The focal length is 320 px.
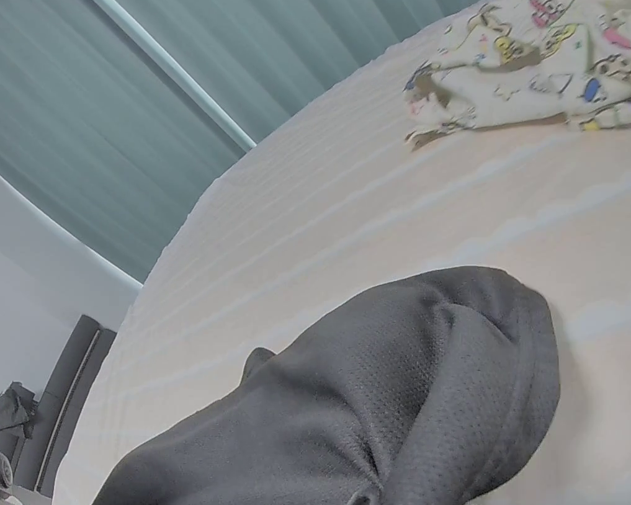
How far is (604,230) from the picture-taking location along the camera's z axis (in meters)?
0.131

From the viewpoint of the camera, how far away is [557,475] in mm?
80

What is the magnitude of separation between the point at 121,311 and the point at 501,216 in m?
2.693

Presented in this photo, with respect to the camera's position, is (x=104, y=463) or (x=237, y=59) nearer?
(x=104, y=463)

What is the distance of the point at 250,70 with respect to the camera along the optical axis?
4.729ft

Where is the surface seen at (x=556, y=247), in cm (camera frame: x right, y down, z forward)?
(13.0, -0.8, 14.7)

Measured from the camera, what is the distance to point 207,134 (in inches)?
65.82

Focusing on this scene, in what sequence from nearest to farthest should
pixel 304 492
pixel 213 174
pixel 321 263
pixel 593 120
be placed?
pixel 304 492 < pixel 593 120 < pixel 321 263 < pixel 213 174

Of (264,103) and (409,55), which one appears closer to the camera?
(409,55)

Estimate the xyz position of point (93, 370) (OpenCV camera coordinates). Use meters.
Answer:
(-1.554, 0.710, 1.947)

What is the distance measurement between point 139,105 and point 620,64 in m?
1.925

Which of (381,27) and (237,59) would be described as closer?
(381,27)

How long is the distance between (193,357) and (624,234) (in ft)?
1.470

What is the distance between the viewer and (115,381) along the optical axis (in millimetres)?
665

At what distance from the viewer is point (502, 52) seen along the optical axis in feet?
0.869

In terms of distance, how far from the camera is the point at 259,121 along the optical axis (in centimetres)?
160.3

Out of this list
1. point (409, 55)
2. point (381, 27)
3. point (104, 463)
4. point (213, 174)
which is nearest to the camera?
point (104, 463)

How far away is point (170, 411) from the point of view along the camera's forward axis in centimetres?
35.6

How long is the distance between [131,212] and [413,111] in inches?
84.98

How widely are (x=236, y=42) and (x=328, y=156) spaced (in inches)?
47.17

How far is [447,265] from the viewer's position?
19.7cm

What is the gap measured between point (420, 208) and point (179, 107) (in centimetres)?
169.0

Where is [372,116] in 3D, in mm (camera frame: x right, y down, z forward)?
(89, -232, 536)
